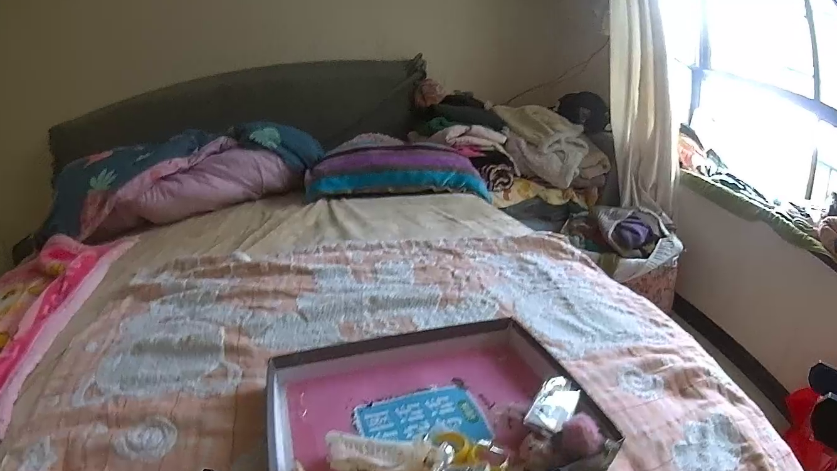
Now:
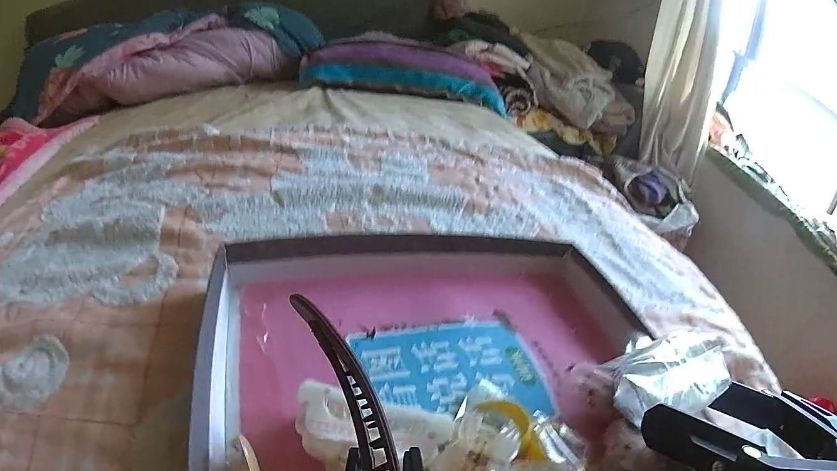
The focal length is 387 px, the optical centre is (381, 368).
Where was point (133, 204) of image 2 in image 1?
[196, 324]
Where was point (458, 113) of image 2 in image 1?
[443, 206]
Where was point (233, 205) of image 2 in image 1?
[272, 323]
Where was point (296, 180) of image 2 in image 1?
[314, 298]
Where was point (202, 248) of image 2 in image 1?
[255, 356]
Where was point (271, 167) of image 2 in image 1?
[295, 290]
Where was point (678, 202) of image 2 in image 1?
[660, 237]
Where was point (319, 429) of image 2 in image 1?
[337, 453]
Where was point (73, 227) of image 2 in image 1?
[153, 342]
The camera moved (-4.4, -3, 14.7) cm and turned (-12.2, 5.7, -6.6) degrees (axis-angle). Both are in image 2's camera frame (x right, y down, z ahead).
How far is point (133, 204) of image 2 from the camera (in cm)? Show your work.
In image 1: (196, 324)
Lens distortion: too large to triangulate
Depth by eye ≈ 33.0 cm
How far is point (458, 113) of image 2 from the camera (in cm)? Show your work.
In image 1: (443, 206)
Lens distortion: too large to triangulate
Depth by eye ≈ 80.3 cm
